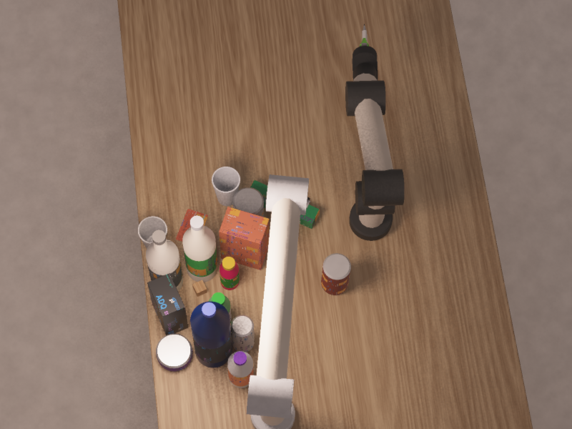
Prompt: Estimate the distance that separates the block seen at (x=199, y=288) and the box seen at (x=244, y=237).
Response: 0.20 metres

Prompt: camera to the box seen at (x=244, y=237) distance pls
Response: 3.30 metres

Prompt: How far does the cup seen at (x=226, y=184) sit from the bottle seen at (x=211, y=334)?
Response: 0.50 metres

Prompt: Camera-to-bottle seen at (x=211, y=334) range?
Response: 3.14 metres

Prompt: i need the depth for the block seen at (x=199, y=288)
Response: 3.41 metres

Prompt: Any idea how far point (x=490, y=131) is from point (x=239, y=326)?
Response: 1.51 metres

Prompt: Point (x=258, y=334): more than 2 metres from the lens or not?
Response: yes

